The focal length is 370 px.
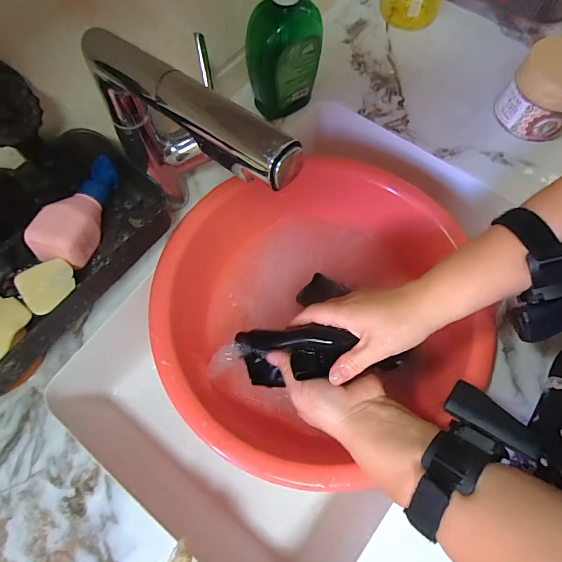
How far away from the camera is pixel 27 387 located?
0.359m

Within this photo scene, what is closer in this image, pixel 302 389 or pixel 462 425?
pixel 462 425

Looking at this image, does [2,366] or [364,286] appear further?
[364,286]

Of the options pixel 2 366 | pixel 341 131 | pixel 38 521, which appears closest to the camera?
pixel 2 366

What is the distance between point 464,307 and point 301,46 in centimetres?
33.4

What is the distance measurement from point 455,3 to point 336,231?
40.8 cm

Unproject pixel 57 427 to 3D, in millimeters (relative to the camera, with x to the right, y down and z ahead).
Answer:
(-209, 137, 346)

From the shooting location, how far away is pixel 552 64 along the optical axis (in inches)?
17.40

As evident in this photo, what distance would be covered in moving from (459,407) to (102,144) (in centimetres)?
38.5

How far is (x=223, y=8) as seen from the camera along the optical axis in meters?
0.411

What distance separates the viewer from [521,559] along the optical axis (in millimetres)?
209

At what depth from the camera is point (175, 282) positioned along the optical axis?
411mm

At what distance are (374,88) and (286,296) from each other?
319 mm

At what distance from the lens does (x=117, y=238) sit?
14.10 inches

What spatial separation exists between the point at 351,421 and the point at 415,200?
10.75 inches

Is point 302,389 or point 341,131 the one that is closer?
point 302,389

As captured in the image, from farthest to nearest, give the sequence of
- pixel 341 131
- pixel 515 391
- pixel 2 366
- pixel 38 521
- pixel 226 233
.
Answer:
pixel 341 131
pixel 226 233
pixel 515 391
pixel 38 521
pixel 2 366

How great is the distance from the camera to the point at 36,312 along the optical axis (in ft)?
0.971

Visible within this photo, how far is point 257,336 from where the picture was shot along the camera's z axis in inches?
14.58

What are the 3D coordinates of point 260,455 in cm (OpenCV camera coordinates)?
(-1.9, 15.9, 33.8)

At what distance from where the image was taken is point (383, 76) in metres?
0.533

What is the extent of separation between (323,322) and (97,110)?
0.295m

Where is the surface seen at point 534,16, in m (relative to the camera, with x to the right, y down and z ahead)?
(0.368, -0.384, 0.538)
